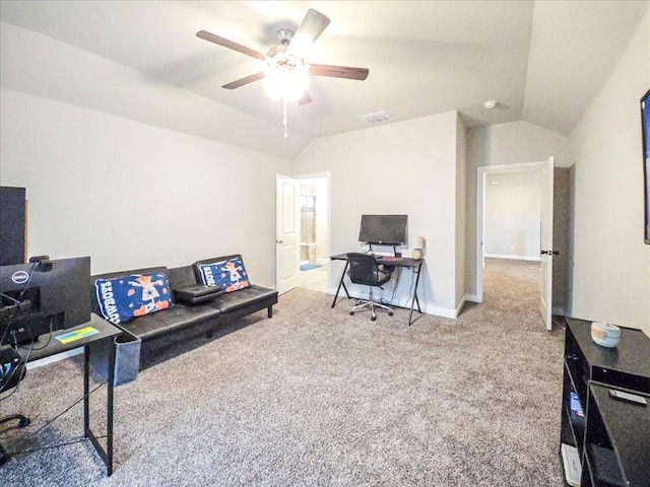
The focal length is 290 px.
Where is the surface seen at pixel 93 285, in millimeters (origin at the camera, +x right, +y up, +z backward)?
(-2216, -404, -2811)

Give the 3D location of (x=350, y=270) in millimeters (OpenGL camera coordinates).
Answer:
(349, -363, -3949)

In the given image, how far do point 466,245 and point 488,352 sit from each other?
2.16 metres

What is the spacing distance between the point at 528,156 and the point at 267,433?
4.69 m

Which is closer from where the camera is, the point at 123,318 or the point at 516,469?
the point at 516,469

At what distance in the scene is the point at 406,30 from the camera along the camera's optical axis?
2.10 meters

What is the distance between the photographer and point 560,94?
289 cm

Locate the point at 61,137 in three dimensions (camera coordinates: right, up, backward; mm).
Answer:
(-2463, 992, -2738)

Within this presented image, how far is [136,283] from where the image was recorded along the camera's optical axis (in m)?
3.04

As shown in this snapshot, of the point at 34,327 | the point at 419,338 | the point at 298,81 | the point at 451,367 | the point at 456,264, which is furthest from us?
the point at 456,264

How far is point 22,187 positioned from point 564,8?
13.8 feet

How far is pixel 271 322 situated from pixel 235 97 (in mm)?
2726

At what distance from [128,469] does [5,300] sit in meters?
1.07

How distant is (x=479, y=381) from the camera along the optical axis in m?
2.40

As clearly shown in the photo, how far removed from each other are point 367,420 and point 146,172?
11.2ft

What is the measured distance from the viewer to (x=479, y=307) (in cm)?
434

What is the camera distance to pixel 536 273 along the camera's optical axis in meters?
6.66

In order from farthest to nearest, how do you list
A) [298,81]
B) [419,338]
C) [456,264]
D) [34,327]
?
[456,264], [419,338], [298,81], [34,327]

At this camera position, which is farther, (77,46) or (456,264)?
(456,264)

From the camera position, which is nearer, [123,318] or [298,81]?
[298,81]

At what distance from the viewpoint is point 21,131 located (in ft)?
8.25

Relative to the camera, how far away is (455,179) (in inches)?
151

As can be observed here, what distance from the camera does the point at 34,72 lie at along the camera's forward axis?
238 cm
